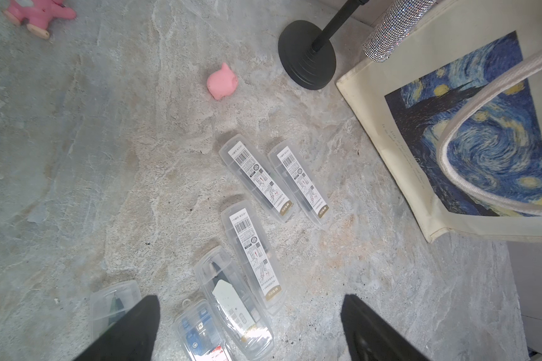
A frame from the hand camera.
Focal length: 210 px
How much reach is still needed along the approach axis to get level with the black stand at (306, 51), in inches?
=> About 13.5 in.
Where does the pink pig toy at (222, 81) sit relative to the end effector, in its frame, along all three axes, in inches?
=> 1.6 in left, 2.9 in up and 9.5 in forward in the gripper frame.
For alignment with the black stand at (306, 51), what lateral step should the arm take, in inches?
=> From here, 3.5 in right.
